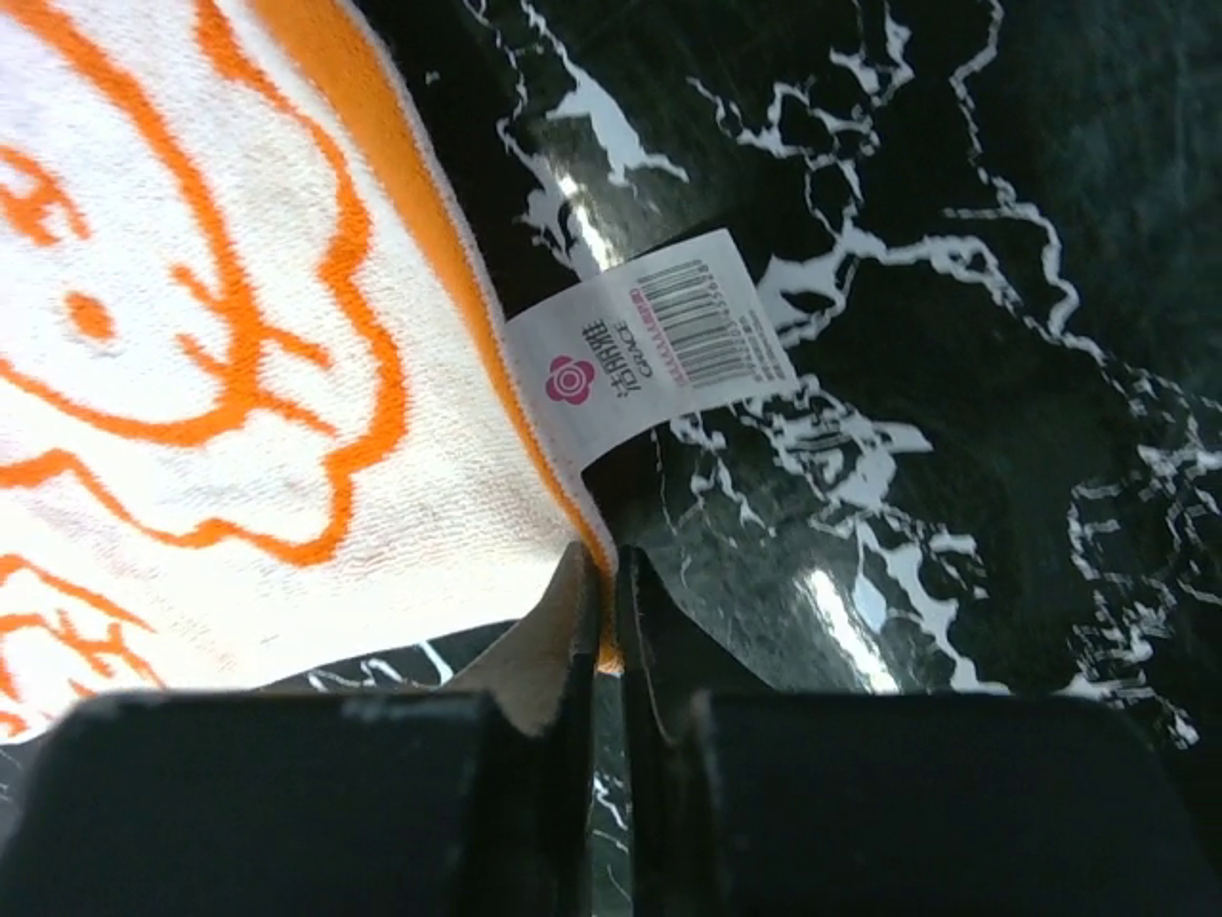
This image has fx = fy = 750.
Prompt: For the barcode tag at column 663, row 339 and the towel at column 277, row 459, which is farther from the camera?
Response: The towel.

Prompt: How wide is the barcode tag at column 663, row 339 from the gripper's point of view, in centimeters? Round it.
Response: Around 3 centimeters.

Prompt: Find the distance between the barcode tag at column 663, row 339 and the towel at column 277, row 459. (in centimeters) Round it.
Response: Around 9 centimeters.

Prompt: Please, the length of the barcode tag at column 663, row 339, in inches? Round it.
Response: Around 2 inches.

